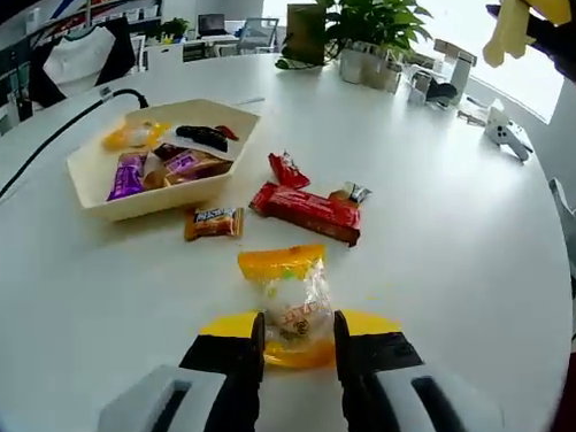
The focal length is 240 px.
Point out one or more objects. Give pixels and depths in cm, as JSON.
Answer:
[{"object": "smaller orange-brown candy", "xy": [213, 223], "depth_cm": 16.3}, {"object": "long red snack bar", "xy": [306, 211], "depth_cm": 17.3}, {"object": "cream hexagonal tray", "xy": [99, 176], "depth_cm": 18.8}, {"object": "potted plant", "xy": [368, 18], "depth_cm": 48.2}]

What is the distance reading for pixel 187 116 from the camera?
0.275 meters

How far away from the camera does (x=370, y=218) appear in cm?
19.3

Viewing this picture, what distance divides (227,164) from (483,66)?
2.326 metres

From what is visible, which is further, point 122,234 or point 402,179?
point 402,179

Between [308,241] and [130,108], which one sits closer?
[308,241]

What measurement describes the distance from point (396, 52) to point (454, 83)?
1.124ft

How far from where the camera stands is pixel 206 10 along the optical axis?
10.415ft

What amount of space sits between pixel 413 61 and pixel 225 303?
5.891ft

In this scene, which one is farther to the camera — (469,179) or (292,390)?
(469,179)

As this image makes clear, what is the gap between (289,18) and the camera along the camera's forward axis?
694 millimetres

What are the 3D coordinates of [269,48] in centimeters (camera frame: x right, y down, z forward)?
(-20.9, -167.1, 200.4)

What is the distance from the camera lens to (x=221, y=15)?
216.5cm

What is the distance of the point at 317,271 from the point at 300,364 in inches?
2.01

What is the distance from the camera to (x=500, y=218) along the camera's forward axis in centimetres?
21.0

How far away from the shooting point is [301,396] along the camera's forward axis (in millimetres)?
96

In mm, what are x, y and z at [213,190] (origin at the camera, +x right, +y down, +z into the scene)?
(-55, -19, 171)

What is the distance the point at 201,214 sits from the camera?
0.552 ft
